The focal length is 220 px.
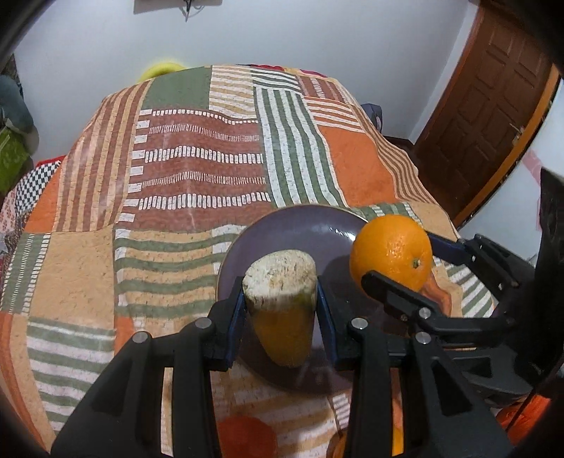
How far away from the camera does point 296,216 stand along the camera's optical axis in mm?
231

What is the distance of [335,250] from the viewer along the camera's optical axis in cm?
22.3

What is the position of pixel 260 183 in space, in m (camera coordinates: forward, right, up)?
(0.287, -0.030, 0.060)

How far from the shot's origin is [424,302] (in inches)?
3.68

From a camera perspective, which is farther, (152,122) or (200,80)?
(200,80)

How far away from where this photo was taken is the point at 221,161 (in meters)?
0.279

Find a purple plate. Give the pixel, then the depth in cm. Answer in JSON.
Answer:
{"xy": [303, 226], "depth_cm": 22.7}

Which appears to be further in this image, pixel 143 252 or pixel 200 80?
pixel 200 80

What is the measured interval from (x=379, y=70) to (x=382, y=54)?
13.7cm

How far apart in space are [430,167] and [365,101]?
0.946 m

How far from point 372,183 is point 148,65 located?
1090mm

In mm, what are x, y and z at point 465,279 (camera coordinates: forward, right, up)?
(230, 272, -77)

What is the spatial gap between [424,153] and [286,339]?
7.273 ft

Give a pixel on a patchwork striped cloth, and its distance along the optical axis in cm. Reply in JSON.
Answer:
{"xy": [197, 168], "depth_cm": 25.2}

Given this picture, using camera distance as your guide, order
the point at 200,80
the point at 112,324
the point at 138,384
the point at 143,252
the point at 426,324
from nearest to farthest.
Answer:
the point at 138,384
the point at 426,324
the point at 112,324
the point at 143,252
the point at 200,80

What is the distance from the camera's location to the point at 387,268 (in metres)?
0.123

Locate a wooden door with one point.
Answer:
[494, 106]

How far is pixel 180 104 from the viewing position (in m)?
0.265

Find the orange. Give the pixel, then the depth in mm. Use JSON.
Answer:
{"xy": [391, 253], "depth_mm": 124}

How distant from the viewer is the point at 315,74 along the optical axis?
0.462m

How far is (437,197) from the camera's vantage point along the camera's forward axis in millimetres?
1639
